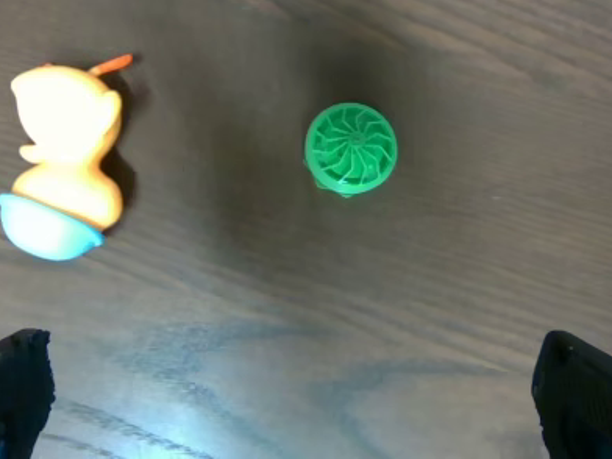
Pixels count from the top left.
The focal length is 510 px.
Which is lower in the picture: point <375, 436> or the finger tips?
point <375, 436>
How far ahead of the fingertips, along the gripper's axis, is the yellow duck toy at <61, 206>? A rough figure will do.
approximately 15 cm
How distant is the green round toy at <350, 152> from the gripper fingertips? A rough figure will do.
approximately 19 cm
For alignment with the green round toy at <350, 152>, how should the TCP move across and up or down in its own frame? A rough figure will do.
right 4 cm, down 4 cm
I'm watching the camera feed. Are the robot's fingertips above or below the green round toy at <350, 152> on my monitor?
below
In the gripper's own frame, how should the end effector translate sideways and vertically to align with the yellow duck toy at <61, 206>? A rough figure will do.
left 11 cm, down 5 cm
